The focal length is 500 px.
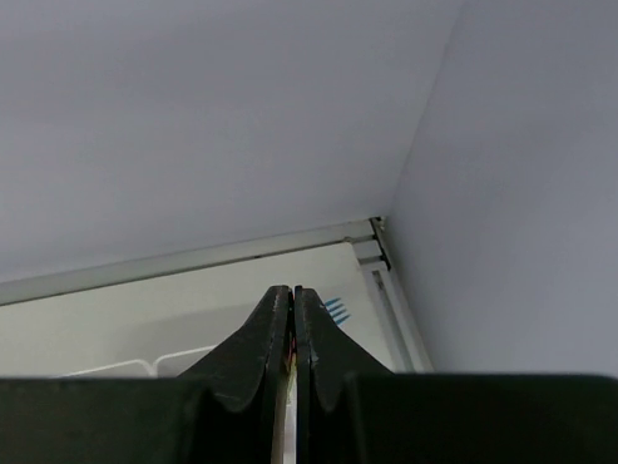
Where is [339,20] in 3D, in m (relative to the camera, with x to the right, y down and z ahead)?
(0.022, -0.157, 0.366)

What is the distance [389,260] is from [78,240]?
352 mm

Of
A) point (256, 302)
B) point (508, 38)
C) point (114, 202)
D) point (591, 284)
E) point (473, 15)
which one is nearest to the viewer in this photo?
point (256, 302)

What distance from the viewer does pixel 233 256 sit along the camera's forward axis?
570mm

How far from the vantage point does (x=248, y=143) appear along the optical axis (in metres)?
0.450

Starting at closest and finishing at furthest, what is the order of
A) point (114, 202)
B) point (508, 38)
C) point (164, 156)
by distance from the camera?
1. point (508, 38)
2. point (164, 156)
3. point (114, 202)

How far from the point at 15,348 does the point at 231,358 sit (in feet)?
1.604

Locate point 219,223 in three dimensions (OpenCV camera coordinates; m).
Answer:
(-0.098, -0.009, 0.542)

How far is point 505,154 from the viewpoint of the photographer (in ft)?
1.214

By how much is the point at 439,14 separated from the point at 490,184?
0.456ft

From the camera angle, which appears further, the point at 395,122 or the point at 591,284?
the point at 395,122

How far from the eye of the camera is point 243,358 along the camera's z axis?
8.9 centimetres

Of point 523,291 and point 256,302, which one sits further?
point 523,291

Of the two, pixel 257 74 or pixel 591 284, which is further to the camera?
pixel 257 74

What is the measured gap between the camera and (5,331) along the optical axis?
0.487 metres

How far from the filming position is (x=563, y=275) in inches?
13.11

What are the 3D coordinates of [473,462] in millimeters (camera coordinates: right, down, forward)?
(10, 14, 31)

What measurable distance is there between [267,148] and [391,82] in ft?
0.414

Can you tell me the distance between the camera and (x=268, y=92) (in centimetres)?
40.5

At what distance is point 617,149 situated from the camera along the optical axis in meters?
0.275

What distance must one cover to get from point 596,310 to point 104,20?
364mm

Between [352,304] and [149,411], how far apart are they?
0.511 metres

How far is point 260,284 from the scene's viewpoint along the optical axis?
1.778ft
